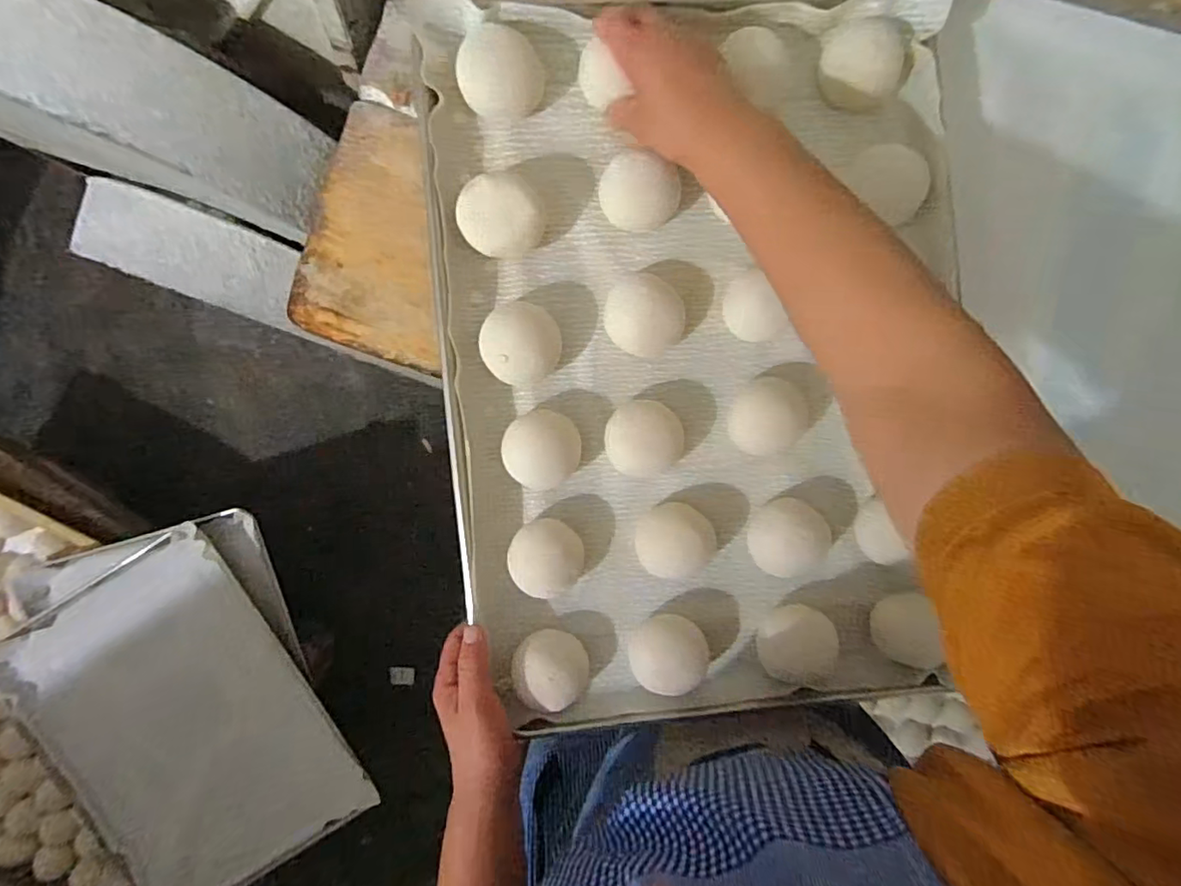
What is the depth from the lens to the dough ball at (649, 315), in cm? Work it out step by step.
Edges: (644, 272), (644, 358)
Physical size across the line of sight ≈ 6.9 cm
Apparent size = 358 − 272 = 86 px
Focal length ≈ 570 px
Depth = focal length × physical size / apparent size = 570 × 6.9 / 86 = 45.7 cm
